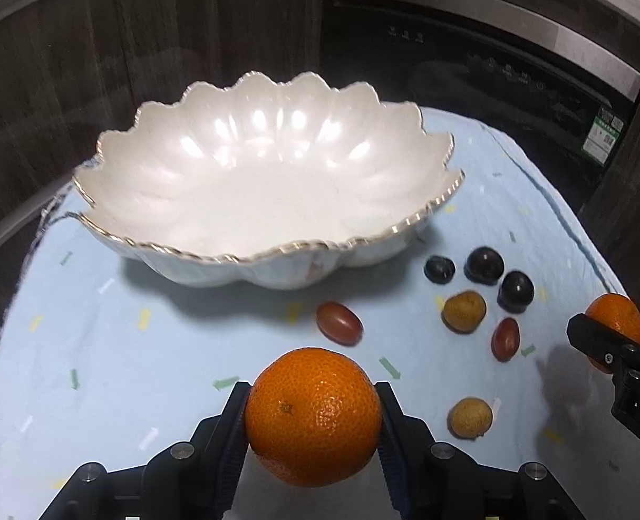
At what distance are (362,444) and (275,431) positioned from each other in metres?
0.026

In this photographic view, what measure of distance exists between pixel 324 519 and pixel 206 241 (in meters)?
0.190

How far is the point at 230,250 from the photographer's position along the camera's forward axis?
0.216 m

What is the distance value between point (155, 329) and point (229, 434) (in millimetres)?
125

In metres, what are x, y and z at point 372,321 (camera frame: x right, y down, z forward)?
(0.032, 0.037, 0.192)

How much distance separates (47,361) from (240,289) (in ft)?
0.483

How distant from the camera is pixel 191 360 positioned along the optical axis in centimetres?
16.6

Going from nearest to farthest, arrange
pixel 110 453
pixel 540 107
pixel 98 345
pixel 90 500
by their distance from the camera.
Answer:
pixel 90 500 < pixel 110 453 < pixel 98 345 < pixel 540 107

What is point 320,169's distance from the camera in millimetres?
294

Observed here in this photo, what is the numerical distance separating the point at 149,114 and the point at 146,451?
0.287 meters

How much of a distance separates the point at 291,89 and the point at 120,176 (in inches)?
7.88

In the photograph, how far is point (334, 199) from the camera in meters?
0.262

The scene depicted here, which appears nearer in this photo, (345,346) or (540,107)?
(345,346)

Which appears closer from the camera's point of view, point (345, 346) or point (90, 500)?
point (90, 500)

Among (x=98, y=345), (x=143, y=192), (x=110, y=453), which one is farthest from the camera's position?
(x=143, y=192)

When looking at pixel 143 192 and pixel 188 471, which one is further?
pixel 143 192

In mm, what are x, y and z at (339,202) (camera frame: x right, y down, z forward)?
(16, -47, 260)

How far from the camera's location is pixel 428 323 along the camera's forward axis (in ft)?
0.633

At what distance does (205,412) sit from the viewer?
147 millimetres

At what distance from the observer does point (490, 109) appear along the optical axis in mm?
447

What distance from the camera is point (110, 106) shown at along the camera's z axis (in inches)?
15.84

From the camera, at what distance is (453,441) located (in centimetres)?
14.1

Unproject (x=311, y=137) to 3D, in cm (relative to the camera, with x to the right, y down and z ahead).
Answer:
(-0.8, -12.8, 32.0)
